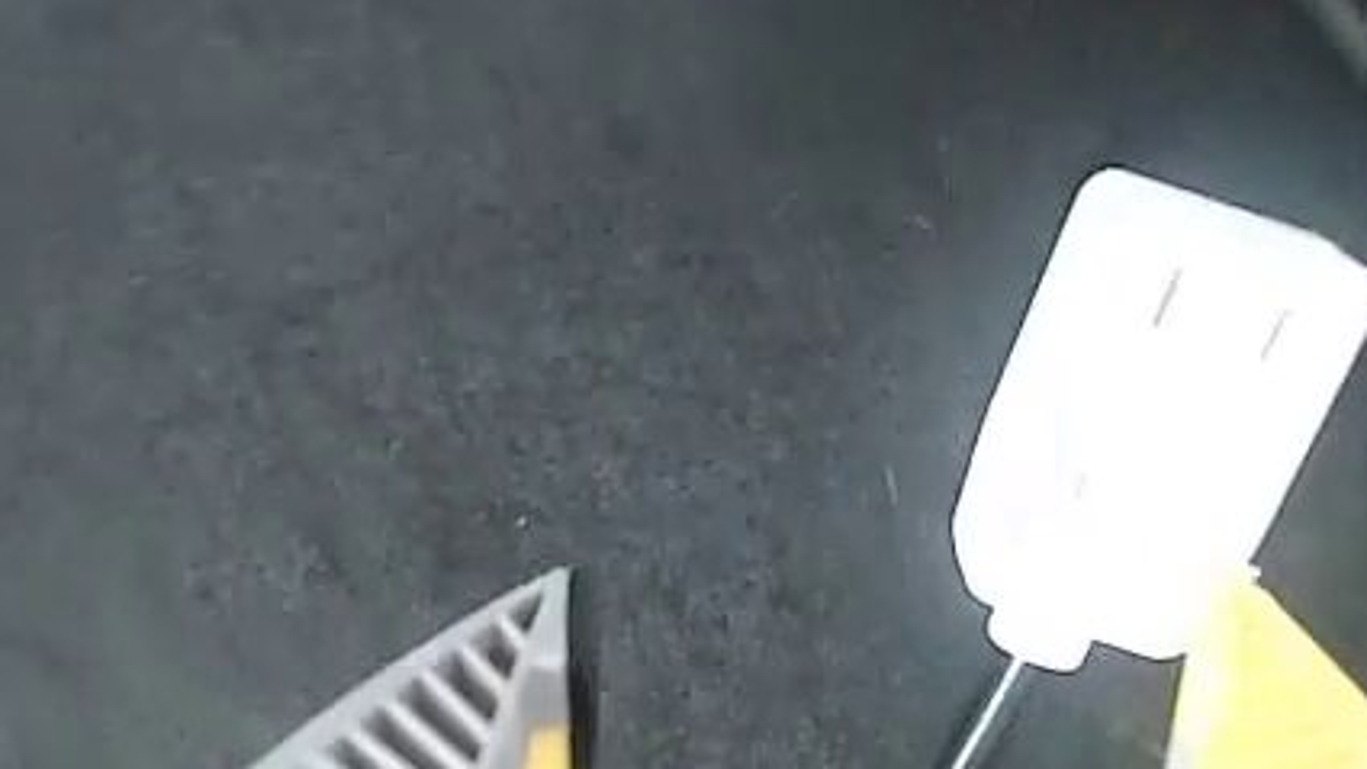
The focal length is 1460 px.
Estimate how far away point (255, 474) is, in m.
0.189
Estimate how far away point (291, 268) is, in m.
0.181
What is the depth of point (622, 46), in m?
0.170
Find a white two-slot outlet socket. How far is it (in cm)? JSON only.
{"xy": [1162, 426], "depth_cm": 15.7}
